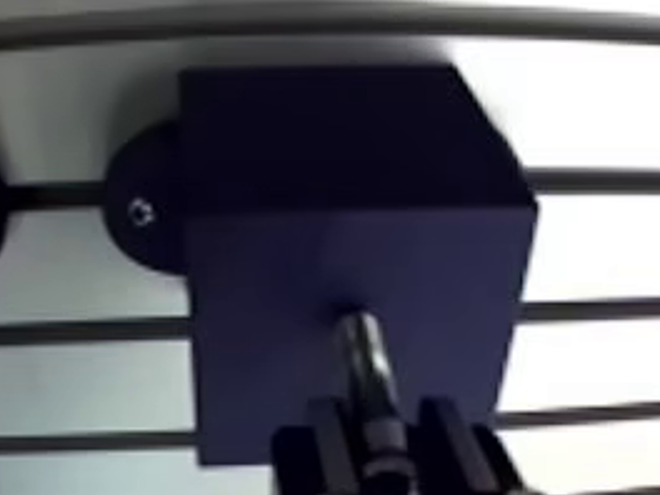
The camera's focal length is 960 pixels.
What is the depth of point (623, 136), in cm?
25.8
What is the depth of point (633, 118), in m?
0.253
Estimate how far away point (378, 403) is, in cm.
18.0
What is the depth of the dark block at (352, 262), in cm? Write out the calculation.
Actual span ≈ 7.5 cm
Opposite edges: (181, 268), (528, 256)
Apparent span = sqrt((528 - 181)^2 + (268 - 256)^2) = 347 px
Distance = focal length * actual span / apparent span = 960 * 7.5 / 347 = 20.7 cm
